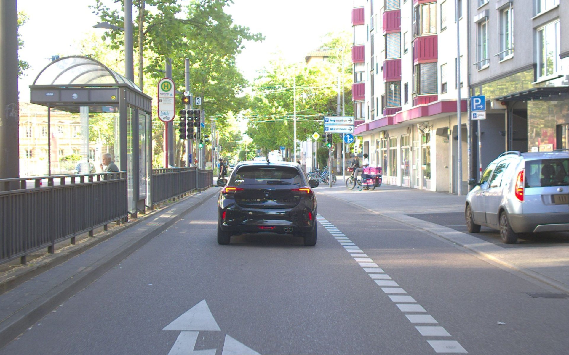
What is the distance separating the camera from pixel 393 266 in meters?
14.1

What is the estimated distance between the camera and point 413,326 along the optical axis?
361 inches

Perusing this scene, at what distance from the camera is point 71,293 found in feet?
33.9

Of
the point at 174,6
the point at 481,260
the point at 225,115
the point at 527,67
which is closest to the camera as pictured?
the point at 481,260

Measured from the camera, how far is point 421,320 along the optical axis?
961 cm

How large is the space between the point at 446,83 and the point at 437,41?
2.02 m

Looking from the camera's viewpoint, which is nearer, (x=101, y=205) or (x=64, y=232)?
(x=64, y=232)

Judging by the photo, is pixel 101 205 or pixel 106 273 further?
pixel 101 205

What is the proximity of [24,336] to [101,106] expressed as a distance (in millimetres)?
14108

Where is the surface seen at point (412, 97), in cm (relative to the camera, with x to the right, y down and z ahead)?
(721, -423, 5662)

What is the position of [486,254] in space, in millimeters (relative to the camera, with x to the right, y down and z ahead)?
(3234, 1273, 16125)

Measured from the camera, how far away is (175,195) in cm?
2702

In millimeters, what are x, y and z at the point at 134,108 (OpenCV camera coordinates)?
(-2824, -1244, 19423)

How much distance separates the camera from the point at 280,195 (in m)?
16.4

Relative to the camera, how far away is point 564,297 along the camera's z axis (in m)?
11.4

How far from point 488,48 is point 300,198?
23.7 meters

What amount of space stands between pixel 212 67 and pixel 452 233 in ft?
115

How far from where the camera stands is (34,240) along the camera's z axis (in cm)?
1144

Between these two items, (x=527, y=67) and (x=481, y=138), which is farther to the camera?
(x=481, y=138)

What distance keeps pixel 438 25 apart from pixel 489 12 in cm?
1136

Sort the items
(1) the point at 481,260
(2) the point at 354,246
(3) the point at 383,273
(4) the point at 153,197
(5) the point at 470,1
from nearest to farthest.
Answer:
(3) the point at 383,273 < (1) the point at 481,260 < (2) the point at 354,246 < (4) the point at 153,197 < (5) the point at 470,1

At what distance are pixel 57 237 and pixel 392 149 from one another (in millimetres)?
54539

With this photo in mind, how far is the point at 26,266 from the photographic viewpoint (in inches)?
438
